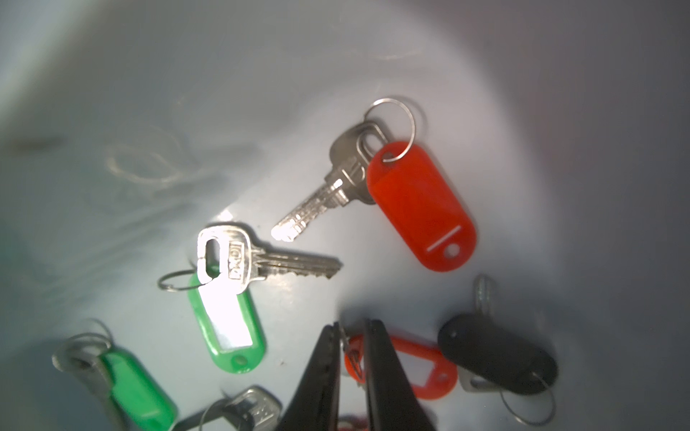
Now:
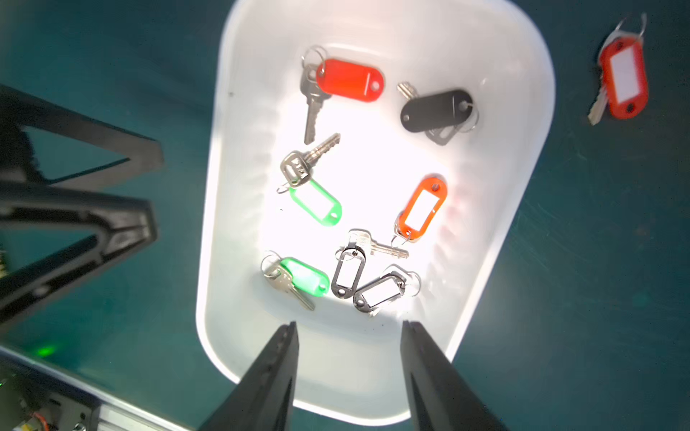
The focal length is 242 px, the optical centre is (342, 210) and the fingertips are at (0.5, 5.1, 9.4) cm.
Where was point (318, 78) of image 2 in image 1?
[376, 162]
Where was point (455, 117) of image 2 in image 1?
[516, 380]
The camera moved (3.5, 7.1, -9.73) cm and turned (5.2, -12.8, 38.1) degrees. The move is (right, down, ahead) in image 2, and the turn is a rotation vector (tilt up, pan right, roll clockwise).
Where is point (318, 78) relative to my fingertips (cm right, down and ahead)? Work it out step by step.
Match in image 1: (376, 162)
Lens distortion: small
Corrected for the turn = (376, 162) rotated by (-5.2, 12.8, -38.1) degrees = (397, 153)
Disparity in x = 397 - 318 = 79 px
Pixels from centre = 397 - 342 = 55 px
Depth = (focal length * move right - pixels from centre * move ahead) / disparity = (242 * 3.5 - 55 * (-9.73)) / 79 = (847 - (-535.15)) / 79 = 1382.15 / 79 = 17.5 cm
Right of the camera: about -1.7 cm
Down from the camera: about -8.9 cm
Offset = (right, down, depth) - fingertips = (-1.7, -8.9, 17.5) - (0.5, 5.1, 9.4) = (-2.2, -14.0, 8.1) cm
Between the fingers? no
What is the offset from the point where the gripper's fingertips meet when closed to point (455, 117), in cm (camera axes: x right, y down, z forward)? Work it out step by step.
Match in image 1: (516, 380)
Lens distortion: small
Corrected for the turn = (516, 380) rotated by (-5.2, 12.8, -38.1) degrees = (738, 248)
Disparity in x = 738 - 455 = 283 px
Pixels from centre = 738 - 342 = 396 px
Depth = (focal length * move right - pixels from centre * move ahead) / disparity = (242 * 3.5 - 396 * (-9.73)) / 283 = (847 - (-3853.08)) / 283 = 4700.08 / 283 = 16.6 cm
Right of the camera: about 7.8 cm
Down from the camera: about -6.0 cm
Offset = (right, down, depth) - fingertips = (7.8, -6.0, 16.6) - (0.5, 5.1, 9.4) = (7.3, -11.1, 7.2) cm
Between the fingers? no
